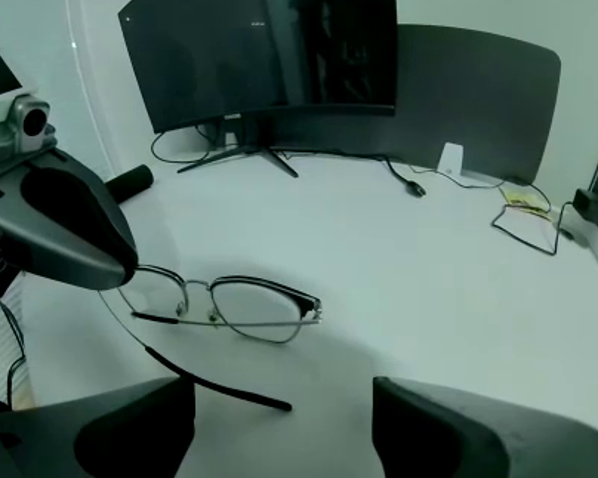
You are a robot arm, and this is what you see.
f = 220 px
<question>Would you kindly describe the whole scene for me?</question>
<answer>A pair of dark-rimmed glasses lies on a white surface, with gripper fingers visible at the bottom of the view and another gripper-like device at the left. Behind them stand a dark monitor and a dark grey panel, with cables running along the surface. A small yellow item and a dark cable sit toward the right.</answer>
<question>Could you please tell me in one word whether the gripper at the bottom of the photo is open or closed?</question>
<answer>Open</answer>
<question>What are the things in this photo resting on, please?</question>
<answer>A white tabletop</answer>
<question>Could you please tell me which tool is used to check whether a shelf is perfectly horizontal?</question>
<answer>A spirit level</answer>
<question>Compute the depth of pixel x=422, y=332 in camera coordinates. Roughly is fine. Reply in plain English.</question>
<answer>The depth is 139 millimetres.</answer>
